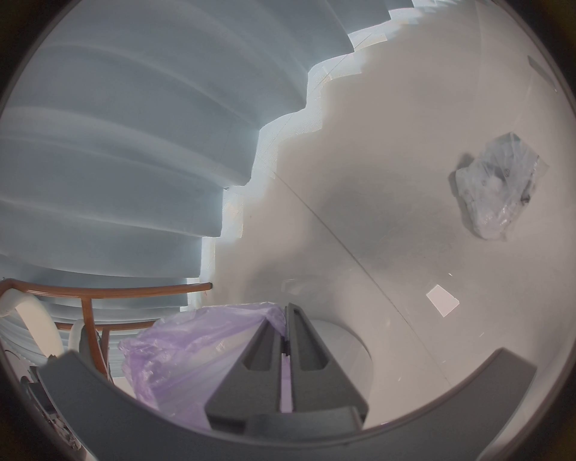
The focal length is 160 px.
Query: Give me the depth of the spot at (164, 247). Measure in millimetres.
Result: Around 405 mm.
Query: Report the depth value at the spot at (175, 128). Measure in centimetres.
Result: Around 20.3 cm.
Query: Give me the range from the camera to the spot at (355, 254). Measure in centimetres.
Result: Around 22.1 cm.
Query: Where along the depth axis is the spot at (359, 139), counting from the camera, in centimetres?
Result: Around 23.5 cm.
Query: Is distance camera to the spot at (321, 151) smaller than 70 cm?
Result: Yes.
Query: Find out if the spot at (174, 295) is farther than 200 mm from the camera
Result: Yes.
